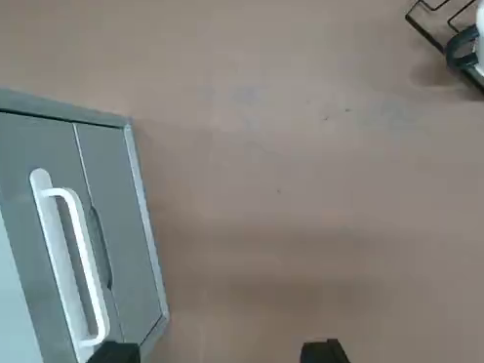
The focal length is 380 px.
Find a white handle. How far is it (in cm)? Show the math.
Pixel: (45, 195)
Opposite edges: (53, 267), (93, 257)
Size in the image = √((93 - 53)² + (267 - 257)²) = 41 px
True size ≈ 3.9 cm
Distance = focal length × true size / size in the image = 380 × 3.9 / 41 = 36.1 cm
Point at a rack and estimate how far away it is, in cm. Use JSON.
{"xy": [440, 15], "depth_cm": 53.7}
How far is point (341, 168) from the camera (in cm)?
59.0
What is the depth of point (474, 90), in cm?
55.3
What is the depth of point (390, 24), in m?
0.55
